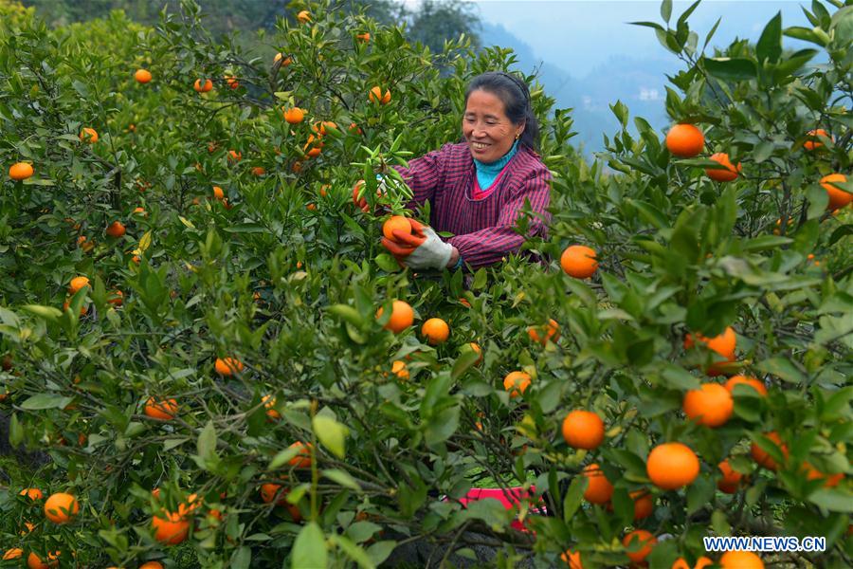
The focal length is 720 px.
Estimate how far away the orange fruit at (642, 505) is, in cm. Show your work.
Endpoints: (641, 490), (641, 519)
True size ≈ 5.1 cm
Apparent size = 519 - 490 = 29 px
Depth = focal length × true size / apparent size = 720 × 5.1 / 29 = 126.6 cm
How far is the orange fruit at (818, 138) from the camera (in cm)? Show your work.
Endpoints: (803, 145), (829, 134)
True size ≈ 5.7 cm
Apparent size = √((829 - 803)² + (145 - 134)²) = 28 px
Depth = focal length × true size / apparent size = 720 × 5.7 / 28 = 146.6 cm
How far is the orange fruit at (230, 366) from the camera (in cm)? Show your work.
Endpoints: (214, 368), (243, 365)
True size ≈ 6.1 cm
Apparent size = √((243 - 214)² + (368 - 365)²) = 29 px
Depth = focal length × true size / apparent size = 720 × 6.1 / 29 = 151.4 cm
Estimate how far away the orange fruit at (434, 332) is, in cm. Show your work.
Endpoints: (421, 331), (450, 331)
True size ≈ 7.6 cm
Apparent size = 450 - 421 = 29 px
Depth = focal length × true size / apparent size = 720 × 7.6 / 29 = 188.7 cm
